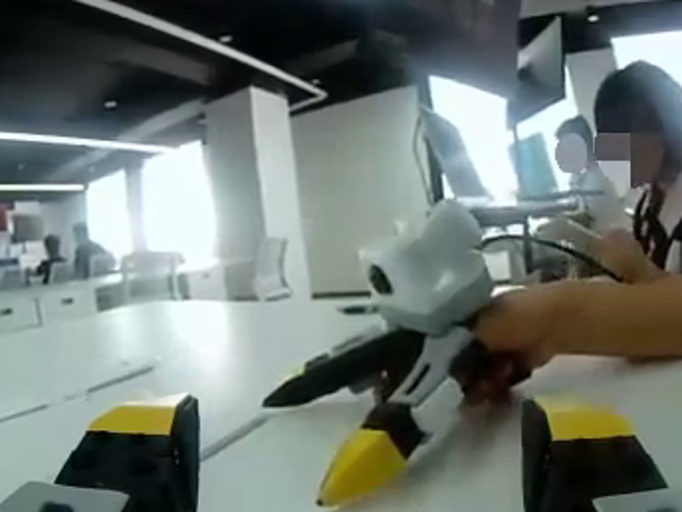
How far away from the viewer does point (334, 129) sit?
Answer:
5.04 m
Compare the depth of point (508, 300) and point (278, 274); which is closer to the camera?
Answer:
Point (508, 300)
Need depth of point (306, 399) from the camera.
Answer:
0.33 m
